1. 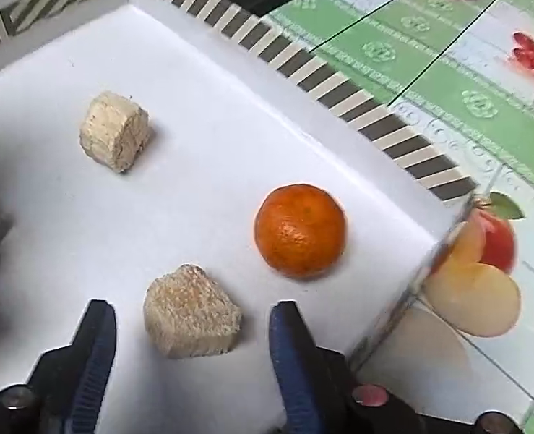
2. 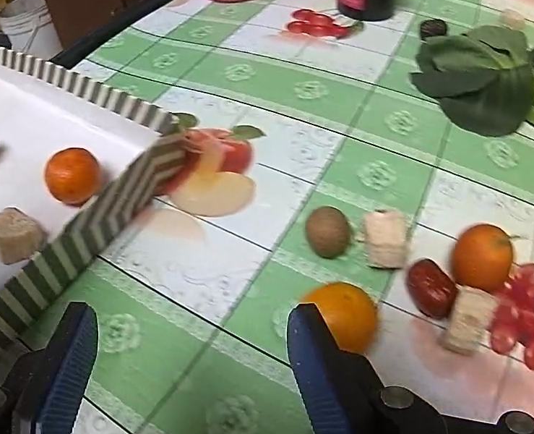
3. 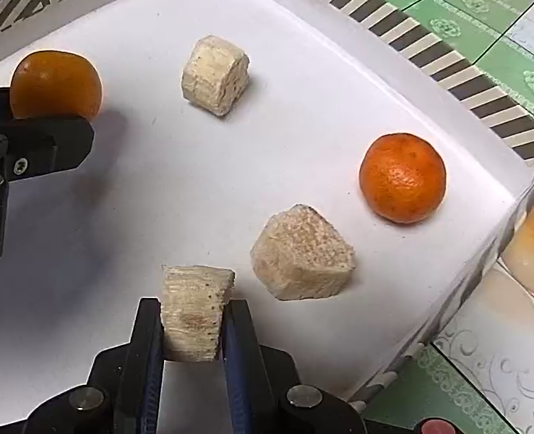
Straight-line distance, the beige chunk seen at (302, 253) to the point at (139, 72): 4.7 in.
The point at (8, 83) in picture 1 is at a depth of 7.8 in.
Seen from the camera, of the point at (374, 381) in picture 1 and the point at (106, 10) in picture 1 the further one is the point at (106, 10) in picture 1.
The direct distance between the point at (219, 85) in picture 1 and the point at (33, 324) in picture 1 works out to 5.4 in.
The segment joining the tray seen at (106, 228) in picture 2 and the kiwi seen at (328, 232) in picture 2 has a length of 4.3 in.
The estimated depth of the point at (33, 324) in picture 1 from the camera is 5.5 in.
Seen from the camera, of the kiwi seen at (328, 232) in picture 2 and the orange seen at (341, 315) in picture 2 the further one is the kiwi.
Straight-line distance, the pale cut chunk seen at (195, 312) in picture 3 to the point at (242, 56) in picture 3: 4.0 in.
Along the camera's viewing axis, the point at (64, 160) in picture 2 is 8.7 in out.
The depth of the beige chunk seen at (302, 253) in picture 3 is 5.4 in.
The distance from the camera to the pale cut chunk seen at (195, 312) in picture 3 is 4.4 in.
